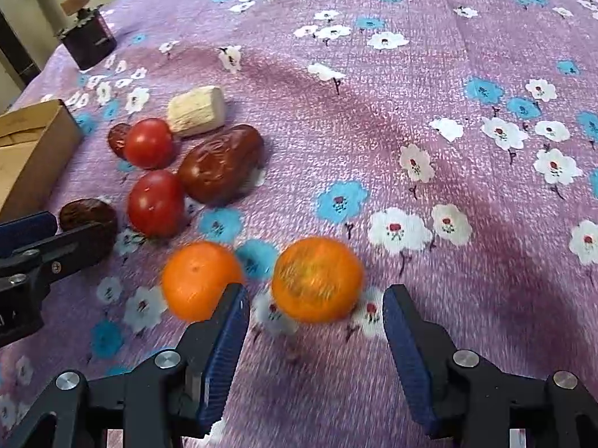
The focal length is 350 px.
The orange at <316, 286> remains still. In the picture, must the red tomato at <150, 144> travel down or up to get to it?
down
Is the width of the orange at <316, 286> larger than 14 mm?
Yes
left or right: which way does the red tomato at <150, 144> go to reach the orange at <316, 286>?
right
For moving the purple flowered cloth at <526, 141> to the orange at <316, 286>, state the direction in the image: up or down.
down
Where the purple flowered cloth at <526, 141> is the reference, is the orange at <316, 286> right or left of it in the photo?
left
